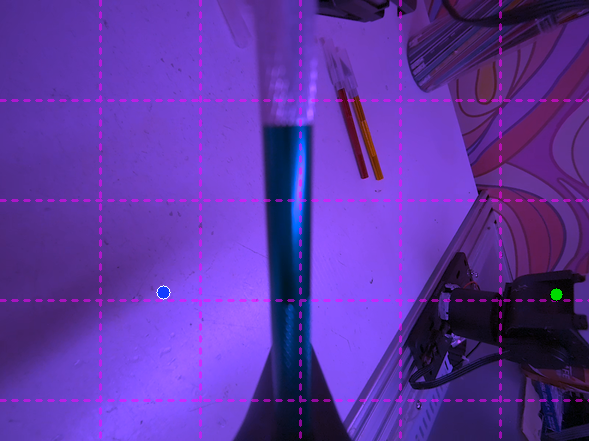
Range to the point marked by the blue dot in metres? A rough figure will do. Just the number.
0.16
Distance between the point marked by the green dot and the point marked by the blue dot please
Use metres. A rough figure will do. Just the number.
0.37
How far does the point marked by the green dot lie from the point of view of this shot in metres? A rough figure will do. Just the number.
0.26
